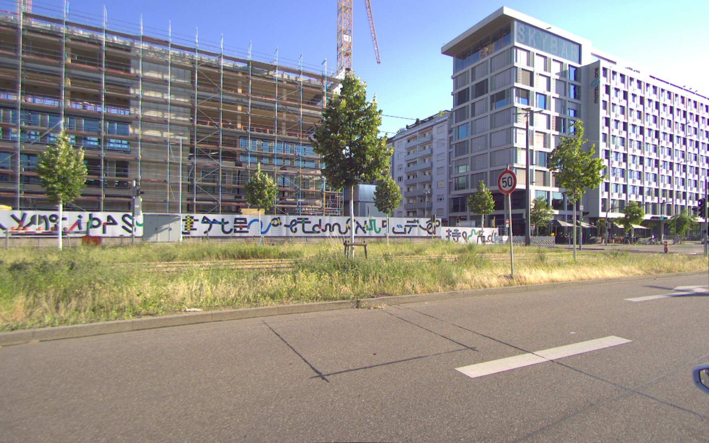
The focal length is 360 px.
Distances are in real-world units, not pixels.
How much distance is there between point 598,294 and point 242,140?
133 feet

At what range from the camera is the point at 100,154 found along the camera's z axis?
116ft

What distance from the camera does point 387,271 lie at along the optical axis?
864cm

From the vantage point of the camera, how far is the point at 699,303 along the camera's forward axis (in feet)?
24.0

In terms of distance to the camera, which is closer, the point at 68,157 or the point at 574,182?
the point at 574,182

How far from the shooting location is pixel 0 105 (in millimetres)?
33136

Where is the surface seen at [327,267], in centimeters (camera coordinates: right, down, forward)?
(-73, 104, 900)

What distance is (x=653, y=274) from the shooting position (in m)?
11.4

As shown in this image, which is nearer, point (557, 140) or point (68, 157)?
point (557, 140)

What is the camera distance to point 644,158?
240ft

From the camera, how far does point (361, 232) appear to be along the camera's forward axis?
39.6m

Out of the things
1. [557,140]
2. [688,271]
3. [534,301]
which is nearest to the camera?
[534,301]

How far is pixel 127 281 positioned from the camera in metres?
6.54

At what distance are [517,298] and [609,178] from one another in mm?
73651

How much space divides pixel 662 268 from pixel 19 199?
46.9 metres

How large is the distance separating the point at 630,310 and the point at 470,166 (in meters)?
61.6

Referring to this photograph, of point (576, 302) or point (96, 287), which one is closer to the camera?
point (96, 287)

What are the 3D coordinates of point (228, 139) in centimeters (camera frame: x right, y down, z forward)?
(-1610, -1018, 4529)

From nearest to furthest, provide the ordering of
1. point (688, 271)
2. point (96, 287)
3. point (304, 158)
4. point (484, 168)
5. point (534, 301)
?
1. point (96, 287)
2. point (534, 301)
3. point (688, 271)
4. point (304, 158)
5. point (484, 168)

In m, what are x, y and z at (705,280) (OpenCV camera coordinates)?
(10.19, 1.57, 10.64)

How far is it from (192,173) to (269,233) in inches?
472

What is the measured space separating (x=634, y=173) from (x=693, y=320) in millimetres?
82118

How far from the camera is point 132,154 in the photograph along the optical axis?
3800 cm
